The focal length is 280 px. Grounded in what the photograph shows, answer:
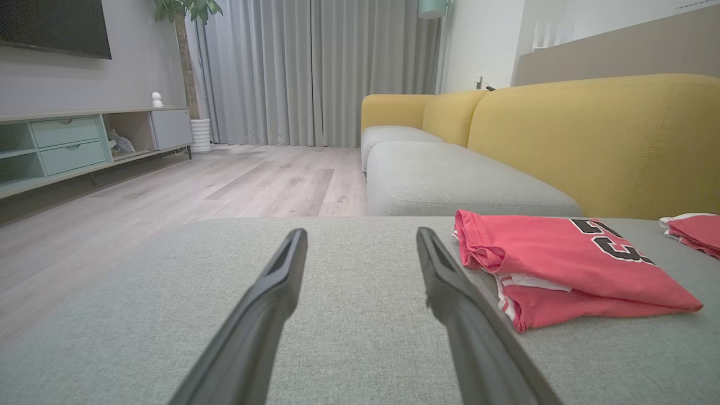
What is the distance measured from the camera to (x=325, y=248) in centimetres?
36.6

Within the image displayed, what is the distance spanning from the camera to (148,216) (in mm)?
1368

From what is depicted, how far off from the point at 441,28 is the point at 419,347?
3.893 m

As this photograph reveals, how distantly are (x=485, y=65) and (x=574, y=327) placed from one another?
2.359 metres

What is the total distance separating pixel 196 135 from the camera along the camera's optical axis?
112.25 inches

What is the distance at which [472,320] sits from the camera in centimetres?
6.5

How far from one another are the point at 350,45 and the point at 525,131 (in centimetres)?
288.2

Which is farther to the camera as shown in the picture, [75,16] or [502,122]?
[75,16]

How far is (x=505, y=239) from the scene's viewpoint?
321mm

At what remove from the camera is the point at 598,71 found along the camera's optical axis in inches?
42.21

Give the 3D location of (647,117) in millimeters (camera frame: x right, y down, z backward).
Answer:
(676, -228, -608)

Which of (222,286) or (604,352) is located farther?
(222,286)

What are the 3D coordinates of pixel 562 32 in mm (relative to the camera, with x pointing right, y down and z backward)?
(1206, -1085, -1571)

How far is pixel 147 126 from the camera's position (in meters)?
2.141

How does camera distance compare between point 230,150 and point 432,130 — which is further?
point 230,150

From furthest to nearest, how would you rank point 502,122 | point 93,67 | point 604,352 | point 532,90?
1. point 93,67
2. point 502,122
3. point 532,90
4. point 604,352

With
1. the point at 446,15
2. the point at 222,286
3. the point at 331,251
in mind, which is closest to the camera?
the point at 222,286

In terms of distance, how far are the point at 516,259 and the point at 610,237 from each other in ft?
0.574

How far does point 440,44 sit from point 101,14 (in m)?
3.225

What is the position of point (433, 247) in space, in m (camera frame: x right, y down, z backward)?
(0.024, 0.011, -0.090)

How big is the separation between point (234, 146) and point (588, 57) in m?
3.498

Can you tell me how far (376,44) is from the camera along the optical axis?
3.268 meters

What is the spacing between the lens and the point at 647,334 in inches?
9.11
